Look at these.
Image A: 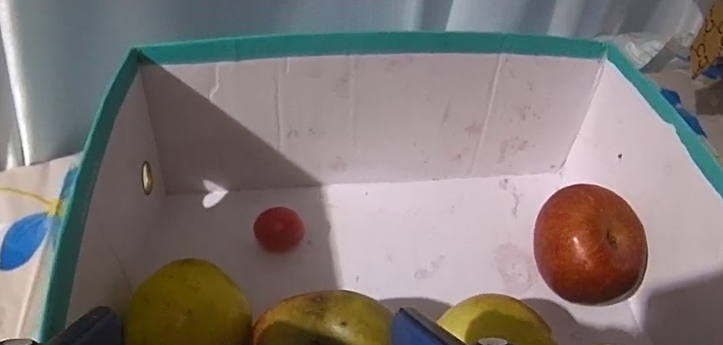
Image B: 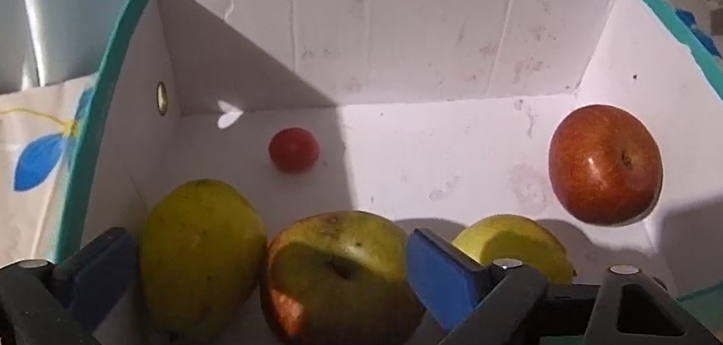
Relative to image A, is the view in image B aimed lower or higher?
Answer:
lower
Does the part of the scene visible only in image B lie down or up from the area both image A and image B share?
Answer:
down
